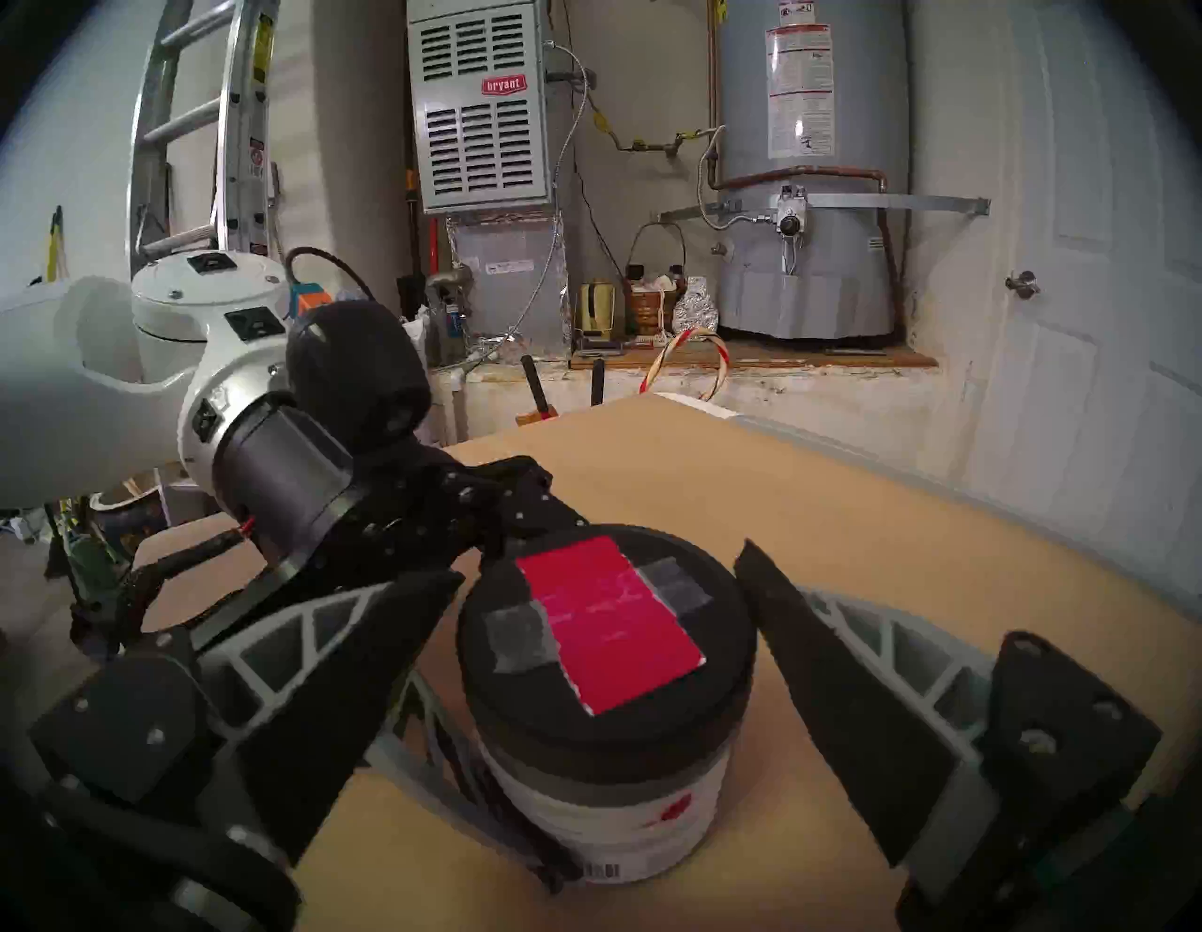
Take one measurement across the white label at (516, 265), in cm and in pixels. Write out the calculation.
Physical size ≈ 15.6 cm
Opposite edges: (485, 269), (534, 264)
Size in pixels = √((534 − 485)² + (269 − 264)²) = 49 px
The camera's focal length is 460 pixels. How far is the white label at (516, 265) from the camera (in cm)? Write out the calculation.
Distance from the camera = focal length × physical size / size in pixels = 460 × 15.6 / 49 = 146.4 cm
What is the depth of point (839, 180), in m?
1.168
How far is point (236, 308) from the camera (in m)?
0.180
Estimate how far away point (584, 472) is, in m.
0.343
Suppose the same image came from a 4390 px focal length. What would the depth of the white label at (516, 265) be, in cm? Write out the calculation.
Distance from the camera = focal length × physical size / size in pixels = 4390 × 15.6 / 49 = 1397.6 cm
